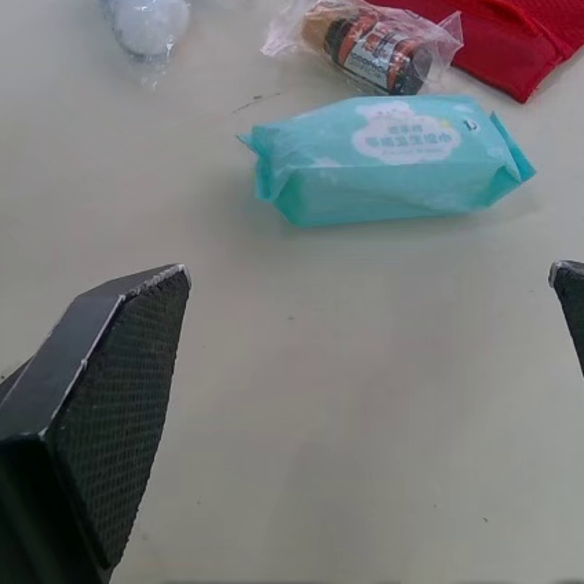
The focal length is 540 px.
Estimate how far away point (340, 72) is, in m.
0.26
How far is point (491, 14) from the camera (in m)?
0.29
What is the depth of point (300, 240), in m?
0.20
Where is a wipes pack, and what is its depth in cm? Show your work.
Pixel: (384, 161)
Endpoints: (253, 168), (520, 147)
Size in the image = √((520 − 253)² + (168 − 147)²) = 268 px
Physical size ≈ 10.6 cm
Distance = focal length × physical size / size in the image = 540 × 10.6 / 268 = 21.4 cm
